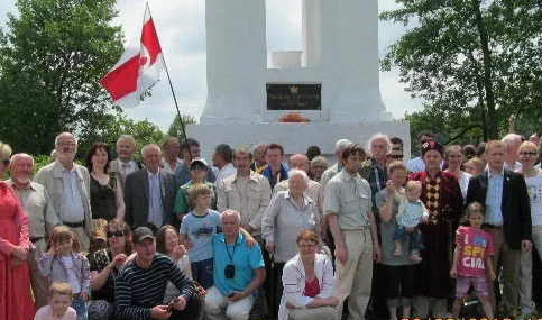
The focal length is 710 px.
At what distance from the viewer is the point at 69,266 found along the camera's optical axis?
6.06 metres

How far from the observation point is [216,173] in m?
8.54

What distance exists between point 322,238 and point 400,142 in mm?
2427

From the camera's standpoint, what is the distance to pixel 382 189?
7.21 m

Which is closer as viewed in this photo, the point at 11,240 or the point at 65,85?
the point at 11,240

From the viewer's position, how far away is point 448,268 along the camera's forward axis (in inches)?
276

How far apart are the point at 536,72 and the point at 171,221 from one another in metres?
14.1

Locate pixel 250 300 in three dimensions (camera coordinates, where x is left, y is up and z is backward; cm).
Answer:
(19, -135, -686)

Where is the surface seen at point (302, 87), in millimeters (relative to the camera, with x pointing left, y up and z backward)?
(-532, 1234, -12125)

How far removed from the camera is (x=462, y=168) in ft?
27.9

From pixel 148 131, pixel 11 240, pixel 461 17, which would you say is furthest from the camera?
pixel 148 131

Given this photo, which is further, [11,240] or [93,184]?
[93,184]

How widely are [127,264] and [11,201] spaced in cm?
109

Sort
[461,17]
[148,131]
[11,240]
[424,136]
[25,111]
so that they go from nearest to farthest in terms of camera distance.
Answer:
[11,240] < [424,136] < [461,17] < [25,111] < [148,131]

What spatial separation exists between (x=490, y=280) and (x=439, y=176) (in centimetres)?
113

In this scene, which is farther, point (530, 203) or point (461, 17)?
point (461, 17)

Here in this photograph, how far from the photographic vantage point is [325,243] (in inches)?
290

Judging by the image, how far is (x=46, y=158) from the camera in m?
18.3

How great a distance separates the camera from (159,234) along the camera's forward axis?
6.47 metres

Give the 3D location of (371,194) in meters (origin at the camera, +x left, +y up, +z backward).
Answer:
(-1.02, -0.35, -7.18)

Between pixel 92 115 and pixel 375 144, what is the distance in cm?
2640

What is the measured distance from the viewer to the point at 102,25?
32.2 metres

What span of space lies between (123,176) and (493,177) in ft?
13.1
